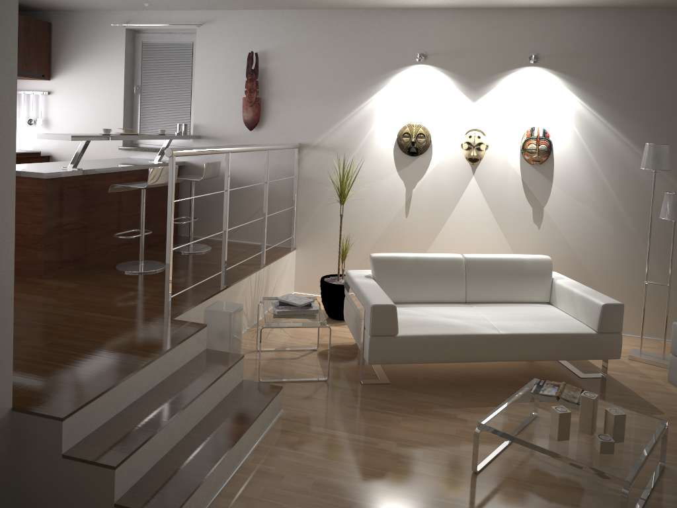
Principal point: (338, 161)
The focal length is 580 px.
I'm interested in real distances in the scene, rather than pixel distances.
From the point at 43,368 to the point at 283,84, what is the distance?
139 inches

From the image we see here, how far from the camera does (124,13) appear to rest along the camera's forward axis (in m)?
6.17

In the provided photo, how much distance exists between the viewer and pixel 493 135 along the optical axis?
5217mm

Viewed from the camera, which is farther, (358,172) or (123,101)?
(123,101)

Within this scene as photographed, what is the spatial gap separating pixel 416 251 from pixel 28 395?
142 inches

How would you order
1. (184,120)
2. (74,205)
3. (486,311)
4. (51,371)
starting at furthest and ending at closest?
(184,120) > (74,205) > (486,311) > (51,371)

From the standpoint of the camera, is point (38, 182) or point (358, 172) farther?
point (358, 172)

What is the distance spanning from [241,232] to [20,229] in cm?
214

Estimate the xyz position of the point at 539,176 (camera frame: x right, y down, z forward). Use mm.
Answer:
(1778, 132, 5129)

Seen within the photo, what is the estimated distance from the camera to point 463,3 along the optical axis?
5047 millimetres

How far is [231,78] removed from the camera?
5.87 meters

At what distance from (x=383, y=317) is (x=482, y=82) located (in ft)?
8.31

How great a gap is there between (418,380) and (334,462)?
1.14m

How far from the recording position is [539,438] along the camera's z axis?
108 inches

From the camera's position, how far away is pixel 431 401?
3.60 m

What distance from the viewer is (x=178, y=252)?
210 inches

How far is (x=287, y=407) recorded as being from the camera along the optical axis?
3.43 meters

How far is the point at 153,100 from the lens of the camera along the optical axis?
629 cm

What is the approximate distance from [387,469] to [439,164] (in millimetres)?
2990

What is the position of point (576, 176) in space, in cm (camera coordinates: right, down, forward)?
(208, 13, 504)

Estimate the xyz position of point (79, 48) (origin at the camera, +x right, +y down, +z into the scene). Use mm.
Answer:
(-2835, -1234, 6341)

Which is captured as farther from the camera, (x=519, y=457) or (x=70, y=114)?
(x=70, y=114)

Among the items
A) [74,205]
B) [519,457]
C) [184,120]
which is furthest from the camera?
[184,120]
